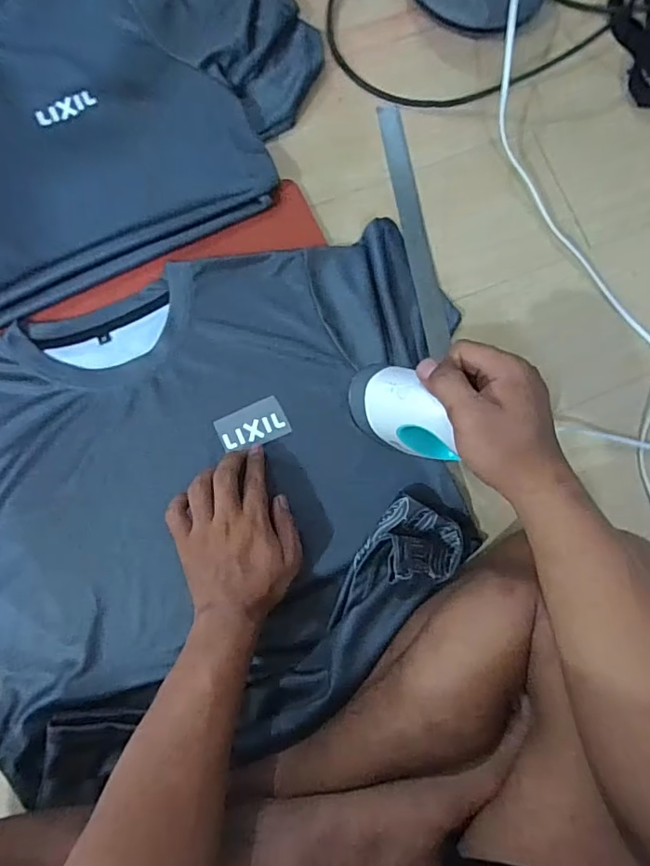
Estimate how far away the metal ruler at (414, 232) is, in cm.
56.5
